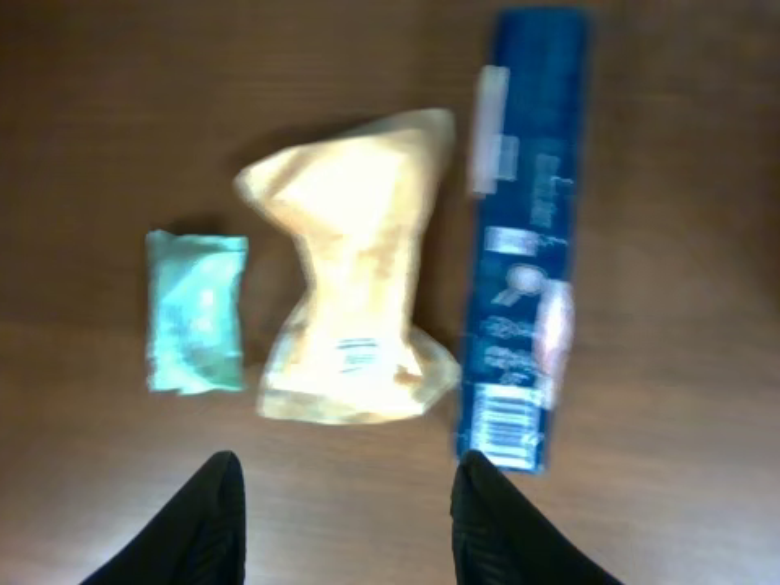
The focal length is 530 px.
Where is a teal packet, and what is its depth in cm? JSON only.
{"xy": [197, 262], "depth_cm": 36.9}
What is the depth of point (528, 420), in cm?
29.6
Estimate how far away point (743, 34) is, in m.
0.345
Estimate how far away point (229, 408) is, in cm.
40.5
